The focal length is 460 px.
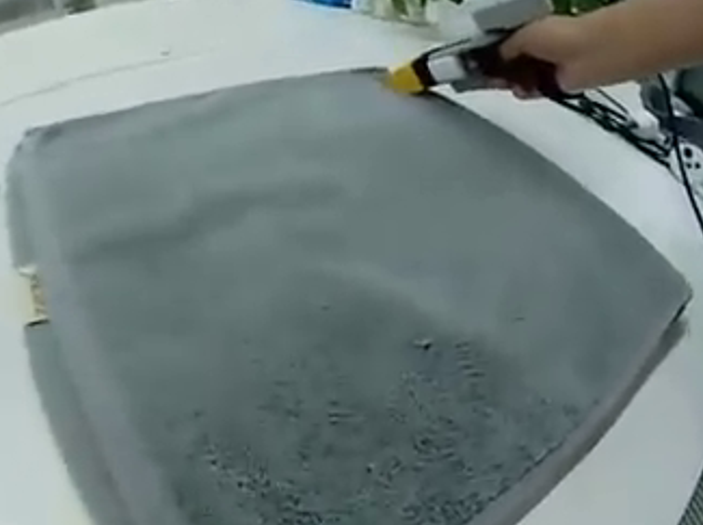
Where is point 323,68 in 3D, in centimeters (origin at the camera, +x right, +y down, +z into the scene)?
(-1.8, -21.0, 46.5)

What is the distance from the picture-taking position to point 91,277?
0.579 feet

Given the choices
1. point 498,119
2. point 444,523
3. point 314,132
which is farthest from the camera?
point 498,119

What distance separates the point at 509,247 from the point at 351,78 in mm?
253

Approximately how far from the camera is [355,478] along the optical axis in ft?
0.421

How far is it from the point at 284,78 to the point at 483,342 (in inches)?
12.01

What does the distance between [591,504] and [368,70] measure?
0.421 metres

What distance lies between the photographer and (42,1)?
1858mm

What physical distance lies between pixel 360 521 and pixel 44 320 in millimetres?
147

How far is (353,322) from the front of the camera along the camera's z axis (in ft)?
0.572

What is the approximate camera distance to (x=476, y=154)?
1.067 ft

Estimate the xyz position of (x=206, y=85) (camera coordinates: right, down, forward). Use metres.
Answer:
(-0.119, -0.167, 0.385)

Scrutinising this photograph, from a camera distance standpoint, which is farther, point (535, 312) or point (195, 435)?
point (535, 312)

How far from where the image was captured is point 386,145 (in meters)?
0.309

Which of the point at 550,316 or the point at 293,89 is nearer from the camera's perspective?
the point at 550,316

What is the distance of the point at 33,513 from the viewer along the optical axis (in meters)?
0.100

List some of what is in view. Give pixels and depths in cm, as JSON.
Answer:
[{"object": "towel", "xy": [325, 318], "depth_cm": 17.4}]

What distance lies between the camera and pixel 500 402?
16.1cm
